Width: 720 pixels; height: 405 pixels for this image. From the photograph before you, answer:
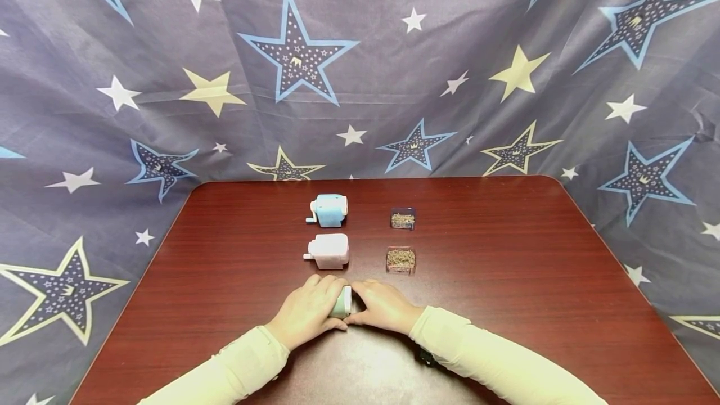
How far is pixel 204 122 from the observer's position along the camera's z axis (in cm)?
59.5

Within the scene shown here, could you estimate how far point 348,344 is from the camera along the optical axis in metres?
0.479

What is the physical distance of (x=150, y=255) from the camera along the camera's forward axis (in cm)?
60.7

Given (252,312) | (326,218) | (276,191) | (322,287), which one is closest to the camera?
(322,287)

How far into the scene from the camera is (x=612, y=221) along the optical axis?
595 mm

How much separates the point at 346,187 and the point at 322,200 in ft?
0.560

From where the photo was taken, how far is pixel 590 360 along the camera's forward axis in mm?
453

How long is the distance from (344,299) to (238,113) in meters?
0.476

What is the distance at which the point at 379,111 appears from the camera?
54.5 centimetres

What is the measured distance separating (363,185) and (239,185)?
34.7cm

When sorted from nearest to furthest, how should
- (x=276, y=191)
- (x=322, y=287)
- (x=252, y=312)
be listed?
(x=322, y=287), (x=252, y=312), (x=276, y=191)

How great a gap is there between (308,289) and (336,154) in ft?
1.183

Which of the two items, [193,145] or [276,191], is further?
[276,191]

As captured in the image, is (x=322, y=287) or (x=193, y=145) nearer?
(x=322, y=287)

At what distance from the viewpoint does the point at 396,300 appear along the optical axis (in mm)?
436

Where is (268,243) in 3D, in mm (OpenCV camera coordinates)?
(-228, 103, 624)

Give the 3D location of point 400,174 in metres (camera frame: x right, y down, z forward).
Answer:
(0.090, -0.089, 0.772)

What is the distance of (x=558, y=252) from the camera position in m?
0.604

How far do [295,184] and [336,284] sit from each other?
0.424m

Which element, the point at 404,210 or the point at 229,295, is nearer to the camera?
the point at 229,295

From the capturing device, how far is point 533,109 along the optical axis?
0.583m

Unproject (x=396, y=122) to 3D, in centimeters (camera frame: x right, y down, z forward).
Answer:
(5.8, -19.0, 58.5)

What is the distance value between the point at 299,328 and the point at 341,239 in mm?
195
